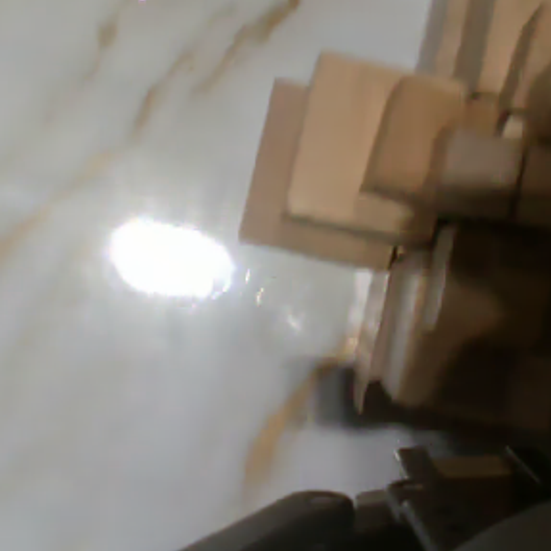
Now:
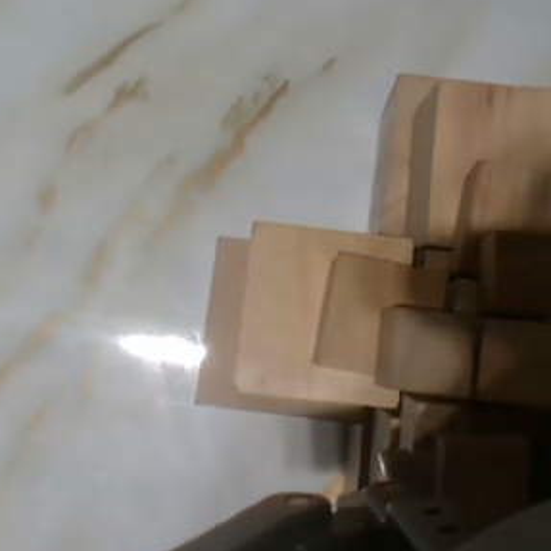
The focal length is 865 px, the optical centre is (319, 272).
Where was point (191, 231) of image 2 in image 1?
[241, 82]
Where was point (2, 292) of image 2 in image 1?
[58, 123]
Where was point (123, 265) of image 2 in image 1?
[174, 109]
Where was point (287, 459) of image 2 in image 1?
[313, 307]
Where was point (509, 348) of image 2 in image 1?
[549, 174]
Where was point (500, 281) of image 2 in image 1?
[550, 111]
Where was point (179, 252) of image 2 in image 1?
[229, 101]
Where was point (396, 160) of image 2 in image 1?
[451, 21]
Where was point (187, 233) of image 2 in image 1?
[237, 83]
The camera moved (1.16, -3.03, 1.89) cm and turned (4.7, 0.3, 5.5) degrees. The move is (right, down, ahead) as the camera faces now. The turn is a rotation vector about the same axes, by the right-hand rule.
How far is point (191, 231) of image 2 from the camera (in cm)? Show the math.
Same point in image 1: (241, 82)
Lens distortion: small
With the camera's turn undone = (241, 82) rotated by (-4.7, -0.3, -5.5) degrees = (223, 163)
Disparity in y = 163 - 231 = -68 px
Pixels from centre = 163 - 272 = -109 px
Depth = (focal length * move down - pixels from centre * move ahead) / disparity = (865 * (-3.03) - (-109) * 1.89) / (-68) = (-2620.95 - (-206.01)) / (-68) = -2414.94 / (-68) = 35.5 cm
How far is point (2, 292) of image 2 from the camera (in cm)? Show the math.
Same point in image 1: (58, 123)
Lens distortion: small
With the camera's turn undone = (58, 123) rotated by (-4.7, -0.3, -5.5) degrees = (46, 221)
Disparity in y = 221 - 292 = -71 px
Pixels from centre = 221 - 272 = -51 px
Depth = (focal length * move down - pixels from centre * move ahead) / disparity = (865 * (-3.03) - (-51) * 1.89) / (-71) = (-2620.95 - (-96.39)) / (-71) = -2524.56 / (-71) = 35.6 cm
